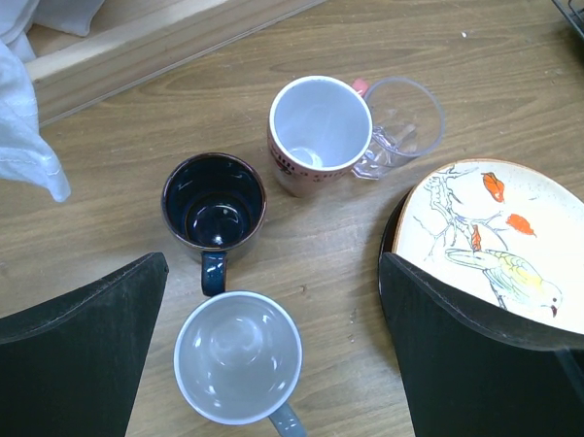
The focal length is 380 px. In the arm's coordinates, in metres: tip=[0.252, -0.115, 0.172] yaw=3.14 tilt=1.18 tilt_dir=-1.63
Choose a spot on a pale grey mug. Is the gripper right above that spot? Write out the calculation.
Pale grey mug: at (239, 348)
Going straight down, the gripper lands at: (254, 297)
Offset right in the image ≈ -0.011 m
Offset up in the image ≈ -0.038 m
Image right, in the arm's axes = (cos(yaw), sin(yaw)) = (cos(3.14), sin(3.14)) = (-1.000, 0.002)
Image up, in the arm's axes = (-sin(yaw), cos(yaw)) = (-0.002, -1.000)
Move = offset right × image right + offset up × image up = -0.011 × (-1.000, 0.002) + (-0.038) × (-0.002, -1.000) = (0.011, 0.038) m
New position = tip + move = (0.252, -0.115) + (0.011, 0.038) = (0.263, -0.077) m
Distance to move = √(0.011² + 0.038²) = 0.040 m
Lined up (within 0.02 m)? 0.040 ≥ 0.02, so no
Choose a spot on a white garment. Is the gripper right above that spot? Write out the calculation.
White garment: at (10, 147)
Going straight down, the gripper lands at: (254, 297)
Offset right in the image ≈ -0.094 m
Offset up in the image ≈ 0.035 m
Image right, in the arm's axes = (cos(yaw), sin(yaw)) = (cos(3.14), sin(3.14)) = (-1.000, 0.002)
Image up, in the arm's axes = (-sin(yaw), cos(yaw)) = (-0.002, -1.000)
Move = offset right × image right + offset up × image up = -0.094 × (-1.000, 0.002) + 0.035 × (-0.002, -1.000) = (0.094, -0.035) m
New position = tip + move = (0.252, -0.115) + (0.094, -0.035) = (0.346, -0.150) m
Distance to move = √(0.094² + (-0.035)²) = 0.100 m
Lined up (within 0.02 m)? 0.100 ≥ 0.02, so no
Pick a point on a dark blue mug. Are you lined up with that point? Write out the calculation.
Dark blue mug: at (213, 202)
Going straight down, the gripper lands at: (254, 297)
Offset right in the image ≈ -0.034 m
Offset up in the image ≈ 0.070 m
Image right, in the arm's axes = (cos(yaw), sin(yaw)) = (cos(3.14), sin(3.14)) = (-1.000, 0.002)
Image up, in the arm's axes = (-sin(yaw), cos(yaw)) = (-0.002, -1.000)
Move = offset right × image right + offset up × image up = -0.034 × (-1.000, 0.002) + 0.070 × (-0.002, -1.000) = (0.034, -0.070) m
New position = tip + move = (0.252, -0.115) + (0.034, -0.070) = (0.286, -0.185) m
Distance to move = √(0.034² + (-0.070)²) = 0.078 m
Lined up (within 0.02 m)? 0.078 ≥ 0.02, so no
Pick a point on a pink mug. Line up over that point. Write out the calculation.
Pink mug: at (319, 119)
Going straight down, the gripper lands at: (254, 297)
Offset right in the image ≈ 0.044 m
Offset up in the image ≈ 0.128 m
Image right, in the arm's axes = (cos(yaw), sin(yaw)) = (cos(3.14), sin(3.14)) = (-1.000, 0.002)
Image up, in the arm's axes = (-sin(yaw), cos(yaw)) = (-0.002, -1.000)
Move = offset right × image right + offset up × image up = 0.044 × (-1.000, 0.002) + 0.128 × (-0.002, -1.000) = (-0.044, -0.128) m
New position = tip + move = (0.252, -0.115) + (-0.044, -0.128) = (0.208, -0.243) m
Distance to move = √((-0.044)² + (-0.128)²) = 0.135 m
Lined up before the move (within 0.02 m)? 0.135 ≥ 0.02, so no
